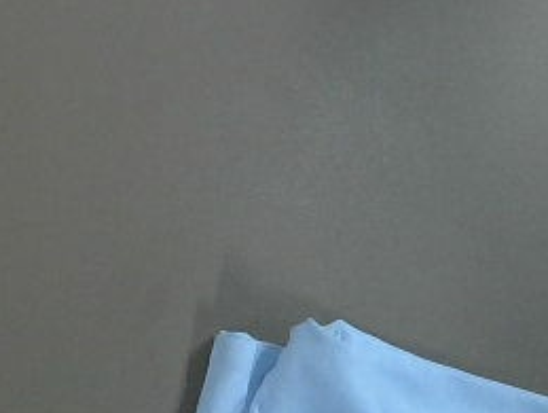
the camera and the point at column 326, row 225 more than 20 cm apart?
Yes
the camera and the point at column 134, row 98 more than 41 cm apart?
No
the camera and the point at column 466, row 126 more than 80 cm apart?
No
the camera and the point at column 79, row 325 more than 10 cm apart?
Yes
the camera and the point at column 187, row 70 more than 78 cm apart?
No
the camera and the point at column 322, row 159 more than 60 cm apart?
No
